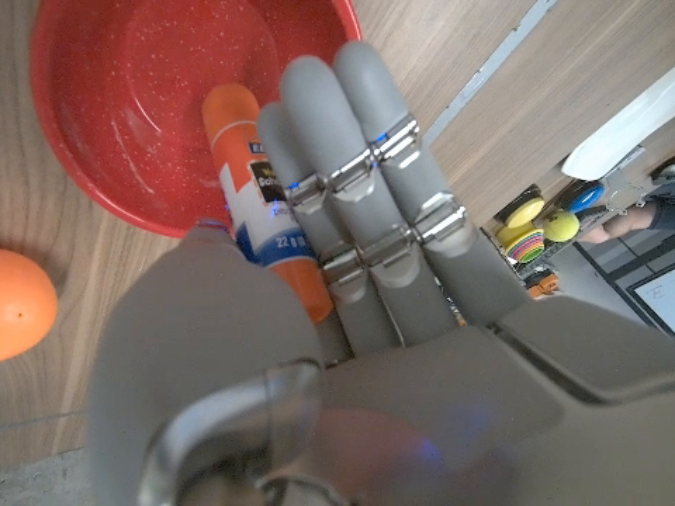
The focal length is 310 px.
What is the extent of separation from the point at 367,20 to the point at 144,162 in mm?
168

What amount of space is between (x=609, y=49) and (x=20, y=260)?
0.542 meters

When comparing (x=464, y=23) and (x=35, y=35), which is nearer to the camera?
(x=35, y=35)

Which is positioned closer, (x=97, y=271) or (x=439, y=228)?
(x=439, y=228)

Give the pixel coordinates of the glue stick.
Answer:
(255, 179)

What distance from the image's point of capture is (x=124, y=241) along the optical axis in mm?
251

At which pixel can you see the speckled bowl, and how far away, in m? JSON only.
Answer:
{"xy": [138, 85], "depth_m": 0.174}

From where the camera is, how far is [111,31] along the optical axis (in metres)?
0.147

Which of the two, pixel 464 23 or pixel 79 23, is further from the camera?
pixel 464 23

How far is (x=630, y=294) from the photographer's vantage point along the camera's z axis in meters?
1.583

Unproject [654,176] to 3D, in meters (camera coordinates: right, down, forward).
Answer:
(0.760, -0.167, 0.866)

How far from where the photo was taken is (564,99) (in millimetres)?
374

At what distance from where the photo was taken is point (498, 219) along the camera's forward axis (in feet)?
2.188

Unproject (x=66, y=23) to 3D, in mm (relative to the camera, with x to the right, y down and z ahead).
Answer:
(-103, -80, 111)

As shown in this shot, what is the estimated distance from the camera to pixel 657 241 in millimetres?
1626

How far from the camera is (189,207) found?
211 millimetres

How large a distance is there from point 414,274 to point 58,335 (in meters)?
0.398

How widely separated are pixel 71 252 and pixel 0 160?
0.282 feet

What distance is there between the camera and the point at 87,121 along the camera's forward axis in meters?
0.150
